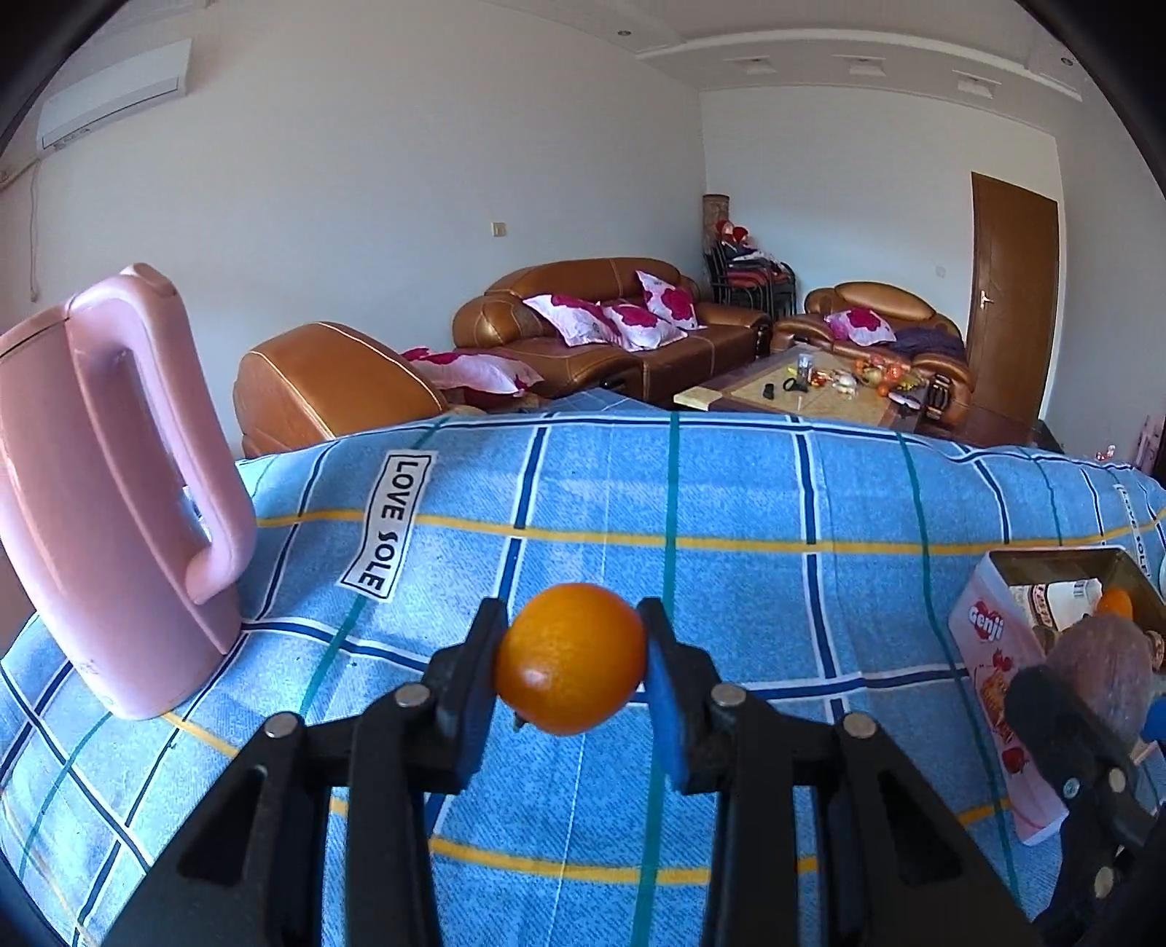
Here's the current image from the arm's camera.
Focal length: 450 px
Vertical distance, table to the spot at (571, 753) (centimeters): 0.0
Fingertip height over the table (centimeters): 5.9
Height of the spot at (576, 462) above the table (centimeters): 3.1
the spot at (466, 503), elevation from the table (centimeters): 2.0
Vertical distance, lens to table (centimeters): 16.6
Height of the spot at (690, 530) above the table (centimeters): 1.7
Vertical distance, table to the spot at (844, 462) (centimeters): 4.1
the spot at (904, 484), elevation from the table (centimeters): 3.6
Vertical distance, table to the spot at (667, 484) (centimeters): 2.9
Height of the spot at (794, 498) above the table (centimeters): 2.8
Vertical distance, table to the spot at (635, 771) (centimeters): 0.0
